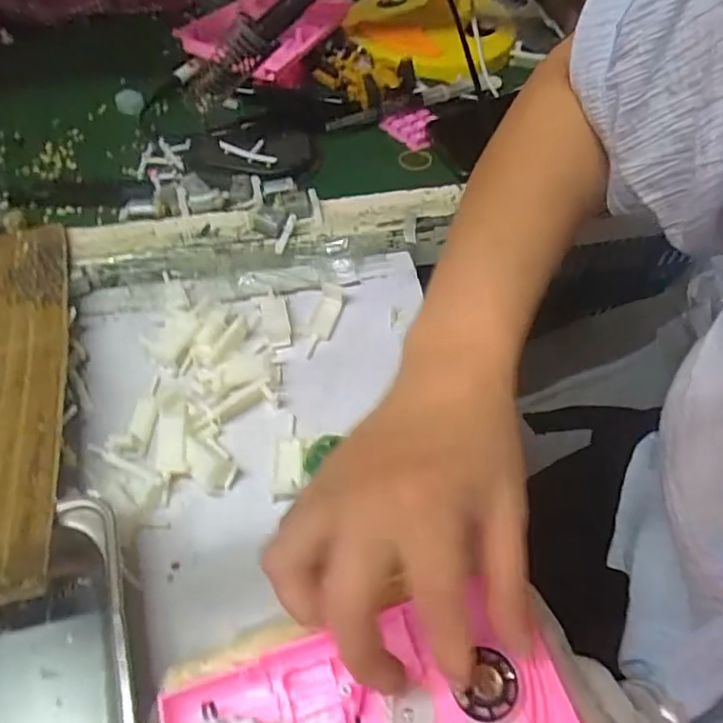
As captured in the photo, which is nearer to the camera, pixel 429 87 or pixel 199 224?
pixel 199 224

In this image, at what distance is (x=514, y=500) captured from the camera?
0.752ft

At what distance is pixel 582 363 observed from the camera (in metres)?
0.94

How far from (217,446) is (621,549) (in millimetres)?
257

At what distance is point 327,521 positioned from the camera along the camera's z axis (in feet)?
0.72

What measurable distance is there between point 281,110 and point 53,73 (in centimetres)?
29.2

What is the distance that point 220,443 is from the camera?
0.36 metres

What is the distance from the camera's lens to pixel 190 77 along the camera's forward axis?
1.963 ft

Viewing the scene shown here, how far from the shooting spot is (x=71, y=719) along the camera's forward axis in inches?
10.61

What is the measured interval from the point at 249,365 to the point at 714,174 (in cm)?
27.4

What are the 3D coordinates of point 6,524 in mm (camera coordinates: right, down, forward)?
(-177, 81, 288)

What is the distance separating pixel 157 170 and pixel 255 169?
0.09 meters

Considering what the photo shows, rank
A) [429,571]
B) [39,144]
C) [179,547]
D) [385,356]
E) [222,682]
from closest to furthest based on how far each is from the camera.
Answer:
1. [429,571]
2. [222,682]
3. [179,547]
4. [385,356]
5. [39,144]

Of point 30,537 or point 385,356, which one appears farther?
point 385,356

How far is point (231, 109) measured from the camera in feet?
1.92

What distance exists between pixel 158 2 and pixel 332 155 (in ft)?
1.22

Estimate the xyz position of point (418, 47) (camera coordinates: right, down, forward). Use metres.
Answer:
(0.059, -0.326, 0.605)

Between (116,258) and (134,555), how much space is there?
228 mm

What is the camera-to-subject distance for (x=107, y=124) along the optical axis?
58.5 centimetres

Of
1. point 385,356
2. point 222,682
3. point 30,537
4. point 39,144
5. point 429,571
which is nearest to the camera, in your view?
point 429,571

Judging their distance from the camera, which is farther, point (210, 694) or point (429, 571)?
point (210, 694)

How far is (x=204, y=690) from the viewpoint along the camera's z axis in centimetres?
24.7

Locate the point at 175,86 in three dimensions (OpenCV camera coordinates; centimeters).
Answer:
(-18.9, -27.9, 59.2)
